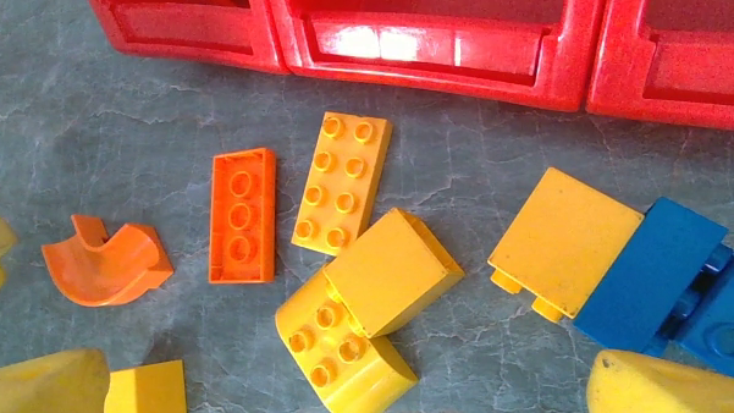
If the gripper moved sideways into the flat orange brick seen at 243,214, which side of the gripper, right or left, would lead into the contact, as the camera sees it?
left
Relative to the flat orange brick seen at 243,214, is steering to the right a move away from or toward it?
away from
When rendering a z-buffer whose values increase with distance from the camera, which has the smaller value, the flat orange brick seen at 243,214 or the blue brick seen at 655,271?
the blue brick
